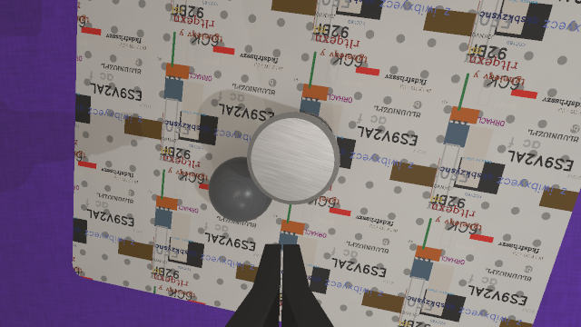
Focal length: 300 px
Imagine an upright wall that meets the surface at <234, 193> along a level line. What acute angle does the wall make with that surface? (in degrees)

81

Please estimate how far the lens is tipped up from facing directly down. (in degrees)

12

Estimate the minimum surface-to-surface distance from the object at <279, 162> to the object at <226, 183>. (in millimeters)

10

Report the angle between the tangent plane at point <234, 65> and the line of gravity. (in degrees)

90

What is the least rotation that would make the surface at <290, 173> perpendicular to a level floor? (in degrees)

90

